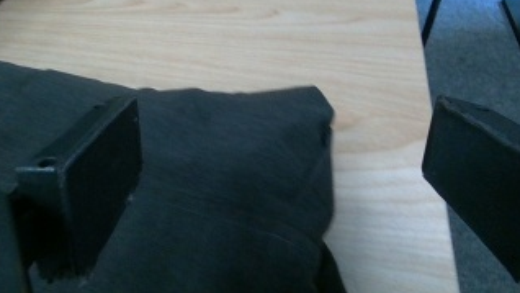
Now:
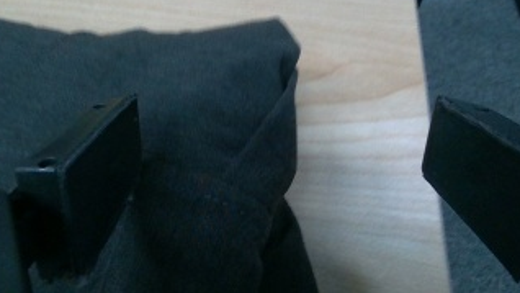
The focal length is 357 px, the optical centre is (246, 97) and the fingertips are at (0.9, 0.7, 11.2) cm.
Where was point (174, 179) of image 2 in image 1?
[245, 221]
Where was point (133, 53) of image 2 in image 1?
[193, 110]
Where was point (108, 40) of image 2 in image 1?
[169, 96]
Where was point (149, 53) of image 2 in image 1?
[207, 110]
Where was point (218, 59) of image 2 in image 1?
[268, 120]
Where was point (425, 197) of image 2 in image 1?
[440, 237]
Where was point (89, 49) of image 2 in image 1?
[155, 106]
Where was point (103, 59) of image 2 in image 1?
[168, 115]
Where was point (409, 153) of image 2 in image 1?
[425, 197]
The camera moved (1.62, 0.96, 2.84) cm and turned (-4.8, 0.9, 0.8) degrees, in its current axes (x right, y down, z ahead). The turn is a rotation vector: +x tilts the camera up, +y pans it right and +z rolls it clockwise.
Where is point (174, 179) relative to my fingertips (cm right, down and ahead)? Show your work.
In image 1: (245, 221)
Lens distortion: small
With the camera's turn undone = (245, 221) rotated by (4.8, -0.9, -0.8) degrees = (241, 188)
Parallax in x = 241 - 174 = 67 px
Pixels from centre = 241 - 246 = -5 px
Depth = (focal length · move right - pixels from centre · move ahead) / parallax = (357 · 1.62 - (-5) · 2.84) / 67 = (578.34 - (-14.2)) / 67 = 592.54 / 67 = 8.8 cm
Right of the camera = (x - centre x) · depth / focal length = (174 - 246) · 8.8 / 357 = -1.8 cm
Down from the camera = (y - centre y) · depth / focal length = (179 - 97) · 8.8 / 357 = 2.0 cm
Offset = (right, down, depth) - fingertips = (-1.8, 2.0, 8.8) - (0.9, 0.7, 11.2) = (-2.7, 1.3, -2.4) cm
Would closing now pinch that exact spot? maybe
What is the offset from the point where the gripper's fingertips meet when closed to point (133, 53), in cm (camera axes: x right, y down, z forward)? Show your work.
In image 1: (193, 110)
Lens distortion: small
With the camera's turn undone = (193, 110) rotated by (4.8, -0.9, -0.8) degrees = (187, 81)
Parallax in x = 187 - 133 = 54 px
Pixels from centre = 187 - 246 = -59 px
Depth = (focal length · move right - pixels from centre · move ahead) / parallax = (357 · 1.62 - (-59) · 2.84) / 54 = (578.34 - (-167.56)) / 54 = 745.9 / 54 = 13.8 cm
Right of the camera = (x - centre x) · depth / focal length = (133 - 246) · 13.8 / 357 = -4.4 cm
Down from the camera = (y - centre y) · depth / focal length = (53 - 97) · 13.8 / 357 = -1.7 cm
Offset = (right, down, depth) - fingertips = (-4.4, -1.7, 13.8) - (0.9, 0.7, 11.2) = (-5.3, -2.4, 2.6) cm
Would closing now pinch that exact spot? no
